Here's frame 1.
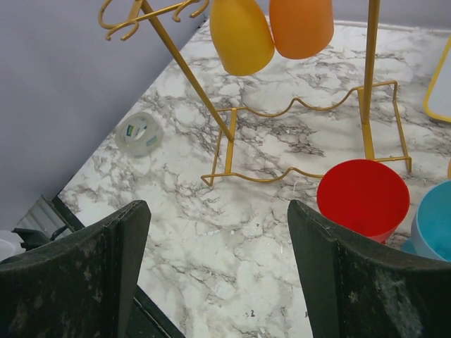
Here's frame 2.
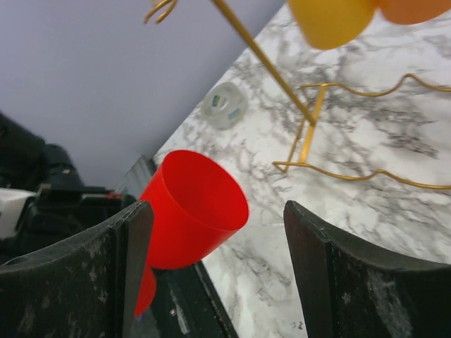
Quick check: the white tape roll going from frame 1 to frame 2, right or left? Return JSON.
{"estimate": "right"}

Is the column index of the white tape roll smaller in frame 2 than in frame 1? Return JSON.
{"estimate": "no"}

